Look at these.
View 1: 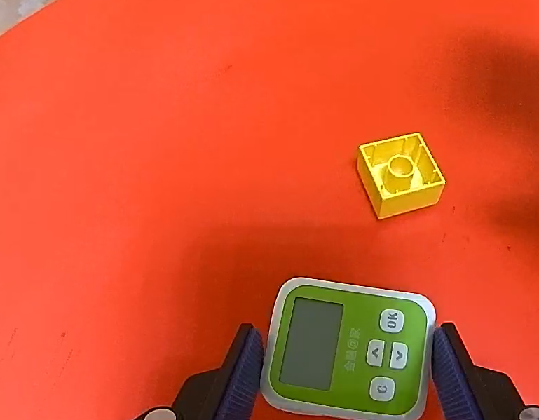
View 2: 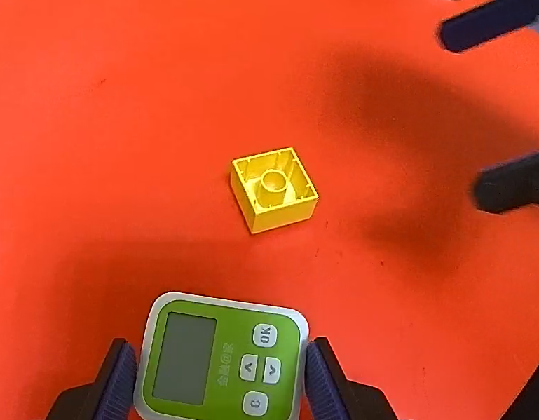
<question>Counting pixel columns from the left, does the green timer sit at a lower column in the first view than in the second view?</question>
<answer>no</answer>
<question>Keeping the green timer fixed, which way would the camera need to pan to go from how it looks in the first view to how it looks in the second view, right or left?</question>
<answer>right</answer>
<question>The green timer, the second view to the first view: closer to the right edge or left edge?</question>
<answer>right edge</answer>
